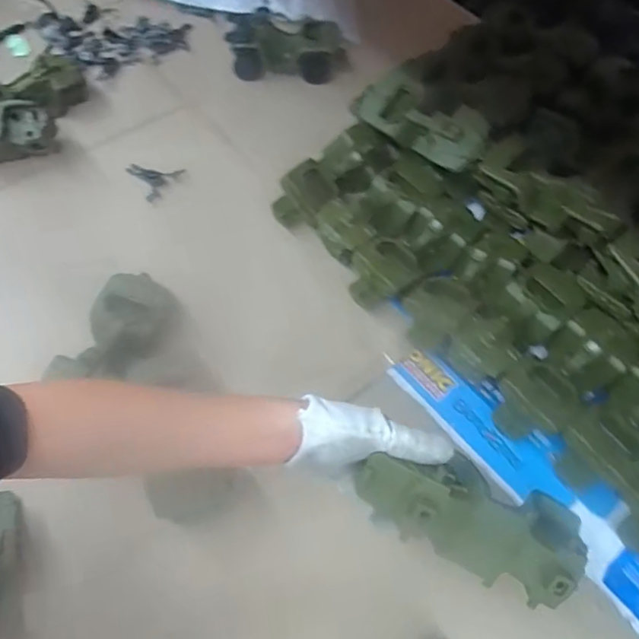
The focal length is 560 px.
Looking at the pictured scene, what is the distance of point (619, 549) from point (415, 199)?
18.00 inches

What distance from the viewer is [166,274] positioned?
789 mm

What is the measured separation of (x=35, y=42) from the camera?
37.19 inches

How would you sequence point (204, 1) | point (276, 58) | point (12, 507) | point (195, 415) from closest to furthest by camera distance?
point (195, 415) → point (12, 507) → point (276, 58) → point (204, 1)

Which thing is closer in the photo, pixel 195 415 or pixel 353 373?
pixel 195 415

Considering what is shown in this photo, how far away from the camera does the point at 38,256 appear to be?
2.650 feet

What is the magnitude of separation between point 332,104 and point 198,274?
1.092ft

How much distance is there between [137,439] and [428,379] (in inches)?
14.37

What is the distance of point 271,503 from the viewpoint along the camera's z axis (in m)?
0.593

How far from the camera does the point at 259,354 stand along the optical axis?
0.726 metres

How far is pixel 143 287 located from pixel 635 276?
55.6cm

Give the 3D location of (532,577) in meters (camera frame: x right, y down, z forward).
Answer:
(0.165, 0.199, 0.430)

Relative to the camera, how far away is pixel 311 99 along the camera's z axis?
2.901 ft

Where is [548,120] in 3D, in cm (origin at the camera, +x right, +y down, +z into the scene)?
(28.6, -24.9, 69.5)

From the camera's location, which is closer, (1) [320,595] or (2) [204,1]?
(1) [320,595]

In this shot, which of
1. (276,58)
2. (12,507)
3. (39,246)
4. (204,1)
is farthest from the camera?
(204,1)

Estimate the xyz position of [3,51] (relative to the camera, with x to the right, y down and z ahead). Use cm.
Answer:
(-53.0, -45.0, 93.3)

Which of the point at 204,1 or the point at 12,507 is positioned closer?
the point at 12,507

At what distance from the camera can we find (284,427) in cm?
43.6

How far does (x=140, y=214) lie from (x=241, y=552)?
1.629 feet

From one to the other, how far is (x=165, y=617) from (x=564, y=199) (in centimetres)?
61.9

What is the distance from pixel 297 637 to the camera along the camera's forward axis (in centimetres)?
54.8

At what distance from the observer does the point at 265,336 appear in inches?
28.96
